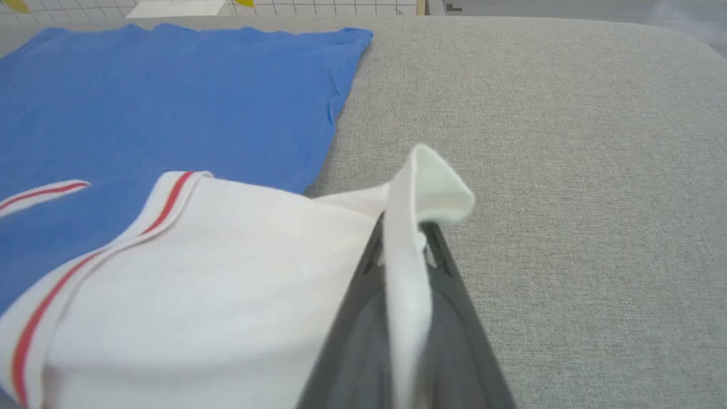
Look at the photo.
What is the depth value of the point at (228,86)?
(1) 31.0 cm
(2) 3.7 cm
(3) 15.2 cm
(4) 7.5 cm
(1)
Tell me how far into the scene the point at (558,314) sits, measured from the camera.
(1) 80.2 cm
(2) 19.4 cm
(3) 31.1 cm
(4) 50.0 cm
(2)
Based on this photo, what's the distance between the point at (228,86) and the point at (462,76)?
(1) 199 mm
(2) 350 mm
(1)
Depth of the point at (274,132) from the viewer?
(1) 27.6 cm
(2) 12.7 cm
(1)
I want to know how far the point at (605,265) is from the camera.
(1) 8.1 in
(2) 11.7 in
(1)
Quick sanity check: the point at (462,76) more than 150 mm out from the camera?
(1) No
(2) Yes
(2)
